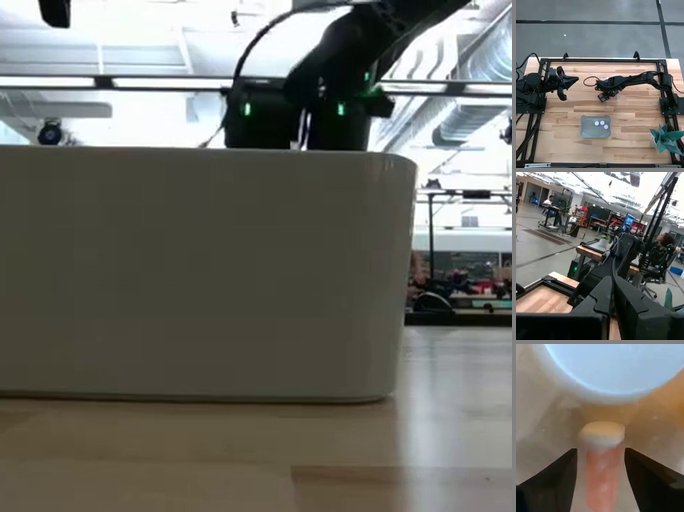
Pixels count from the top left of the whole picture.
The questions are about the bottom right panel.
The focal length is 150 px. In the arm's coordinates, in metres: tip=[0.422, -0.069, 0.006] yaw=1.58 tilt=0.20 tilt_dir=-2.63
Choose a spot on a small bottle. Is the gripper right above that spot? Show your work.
Small bottle: pixel (601, 470)
Going straight down, the gripper lands at: (604, 452)
Offset right in the image ~ -0.002 m
Offset up in the image ~ -0.016 m
Image right, in the arm's axes = (cos(yaw), sin(yaw)) = (cos(1.58), sin(1.58)) = (-0.009, 1.000)
Image up, in the arm's axes = (-sin(yaw), cos(yaw)) = (-1.000, -0.009)
Move = offset right * image right + offset up * image up = -0.002 * (-0.009, 1.000) + (-0.016) * (-1.000, -0.009) = (0.016, -0.002) m
Goal = tip + move = (0.422, -0.069) + (0.016, -0.002) = (0.438, -0.071) m
Length of the move = sqrt(0.016**2 + (-0.002)**2) = 0.016 m
Lined up (within 0.02 m)? 0.016 < 0.02, so yes
